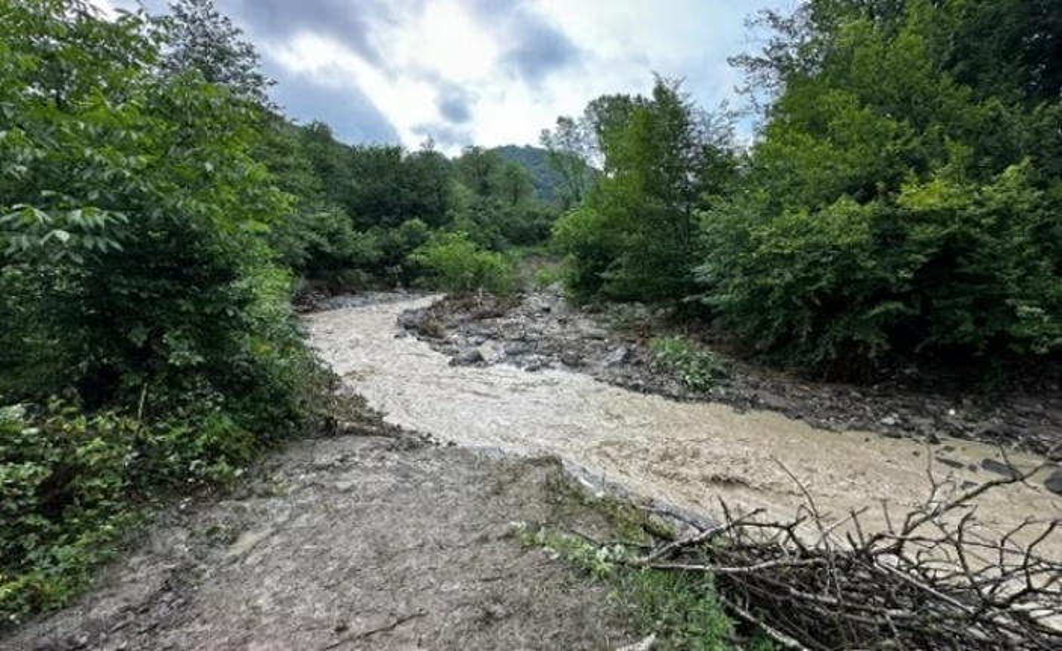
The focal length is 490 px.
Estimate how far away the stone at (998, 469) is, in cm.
465.6
